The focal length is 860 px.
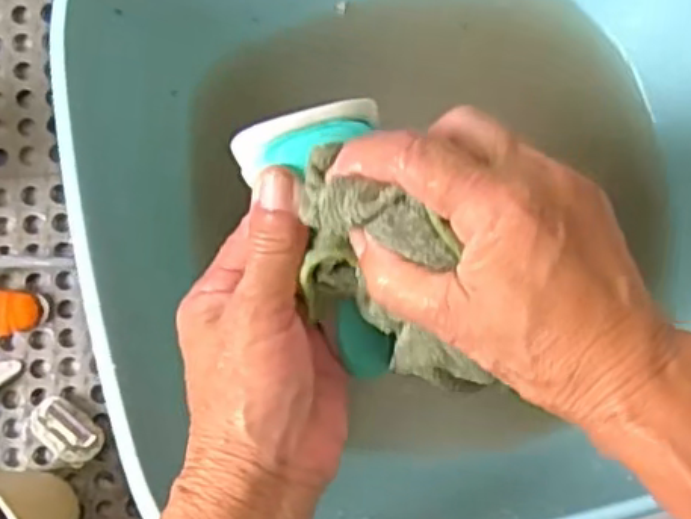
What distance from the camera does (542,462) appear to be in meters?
0.433

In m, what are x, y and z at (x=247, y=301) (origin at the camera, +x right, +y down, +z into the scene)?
(-0.037, 0.017, 0.333)

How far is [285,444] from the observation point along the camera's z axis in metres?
0.324

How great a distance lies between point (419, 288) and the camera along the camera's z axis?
0.315 m

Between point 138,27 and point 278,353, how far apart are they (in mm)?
213

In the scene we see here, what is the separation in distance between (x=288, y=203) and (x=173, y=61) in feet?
0.577

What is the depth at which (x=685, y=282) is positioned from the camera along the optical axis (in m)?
0.454

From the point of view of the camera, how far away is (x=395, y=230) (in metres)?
0.312

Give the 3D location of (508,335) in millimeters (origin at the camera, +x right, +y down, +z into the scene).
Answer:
(57, 26, 293)

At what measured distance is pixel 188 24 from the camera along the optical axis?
18.42 inches

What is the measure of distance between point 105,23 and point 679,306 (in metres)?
0.330

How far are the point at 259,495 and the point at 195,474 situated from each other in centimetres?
2.5

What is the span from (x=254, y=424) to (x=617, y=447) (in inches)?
5.14

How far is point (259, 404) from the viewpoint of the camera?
1.047ft

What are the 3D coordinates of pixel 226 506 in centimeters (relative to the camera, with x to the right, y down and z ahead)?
(-4.3, 8.9, 31.0)

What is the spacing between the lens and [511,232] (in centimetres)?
28.7

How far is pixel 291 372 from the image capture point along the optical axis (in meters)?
0.325
